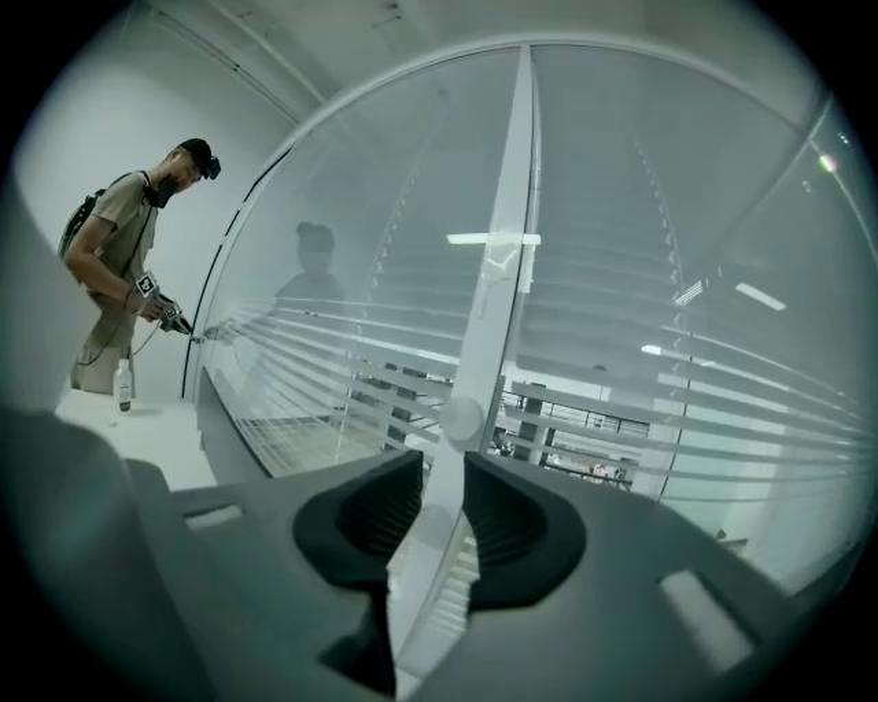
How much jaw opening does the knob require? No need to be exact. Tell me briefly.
The estimated width of the knob is 3 centimeters.
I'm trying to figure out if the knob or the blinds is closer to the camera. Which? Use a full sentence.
Between the knob and the blinds, the one that comes first in depth is the knob.
